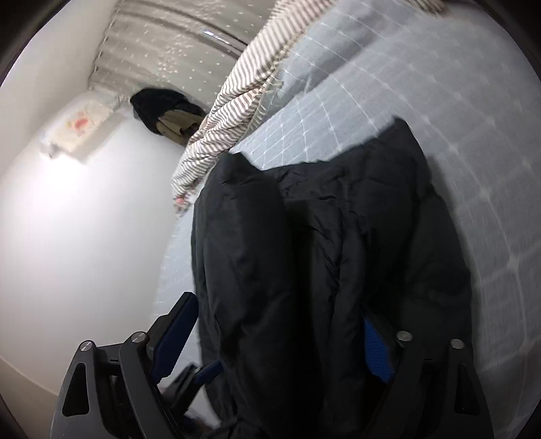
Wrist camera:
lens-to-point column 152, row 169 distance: 72.4 in
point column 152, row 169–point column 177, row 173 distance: 39.9 in
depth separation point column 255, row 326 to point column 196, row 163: 36.3 in
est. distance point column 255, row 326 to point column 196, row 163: 42.6 in
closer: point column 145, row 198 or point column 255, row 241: point column 255, row 241
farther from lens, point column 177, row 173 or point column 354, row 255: point column 177, row 173
